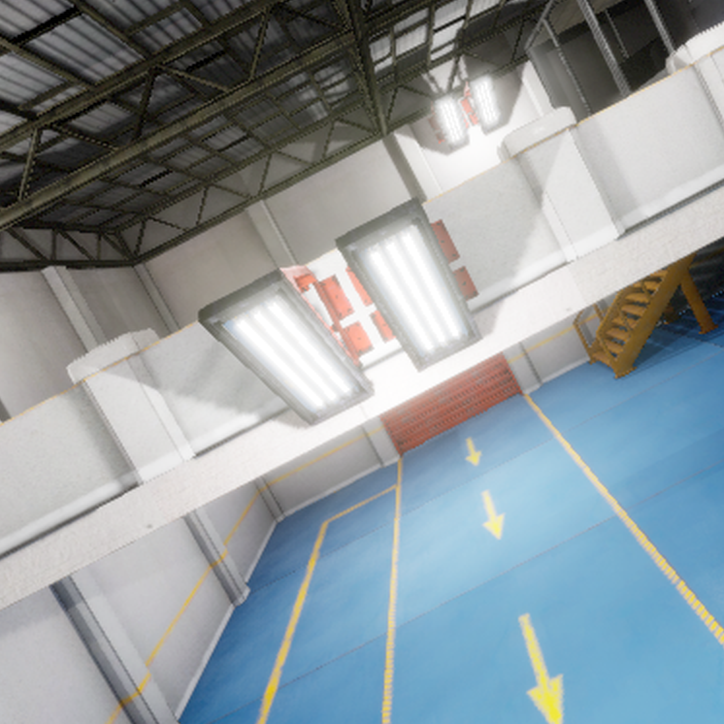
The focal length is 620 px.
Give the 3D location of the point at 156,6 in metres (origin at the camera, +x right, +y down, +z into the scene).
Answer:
(-2.61, -4.58, 7.88)

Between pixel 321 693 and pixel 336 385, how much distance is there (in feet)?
20.2

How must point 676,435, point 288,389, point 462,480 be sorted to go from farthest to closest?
point 462,480
point 676,435
point 288,389

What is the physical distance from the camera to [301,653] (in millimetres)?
10705

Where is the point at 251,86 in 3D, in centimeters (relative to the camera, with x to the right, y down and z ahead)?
(-159, -406, 897)

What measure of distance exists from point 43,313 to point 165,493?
8.48 meters

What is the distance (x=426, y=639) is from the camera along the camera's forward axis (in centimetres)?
909

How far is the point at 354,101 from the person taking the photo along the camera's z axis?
16.1m

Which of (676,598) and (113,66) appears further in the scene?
(113,66)

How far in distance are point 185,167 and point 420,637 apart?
1141 centimetres

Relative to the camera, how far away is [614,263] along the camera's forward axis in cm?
495

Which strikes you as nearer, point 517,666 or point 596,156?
point 596,156

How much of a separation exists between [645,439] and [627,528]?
8.73 feet

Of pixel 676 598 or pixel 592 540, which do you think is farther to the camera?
pixel 592 540

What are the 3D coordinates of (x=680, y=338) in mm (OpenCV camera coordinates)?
(7867, -592, 14540)

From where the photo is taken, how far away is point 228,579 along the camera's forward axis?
13985 millimetres

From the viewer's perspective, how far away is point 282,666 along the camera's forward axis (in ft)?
35.0

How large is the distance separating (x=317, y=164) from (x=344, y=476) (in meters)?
8.64

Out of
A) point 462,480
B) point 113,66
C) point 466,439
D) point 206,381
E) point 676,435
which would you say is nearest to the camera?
point 206,381

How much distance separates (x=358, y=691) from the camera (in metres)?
8.89

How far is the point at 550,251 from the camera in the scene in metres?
5.02

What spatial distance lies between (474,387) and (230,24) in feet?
37.2

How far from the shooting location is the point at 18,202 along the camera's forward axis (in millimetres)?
9509
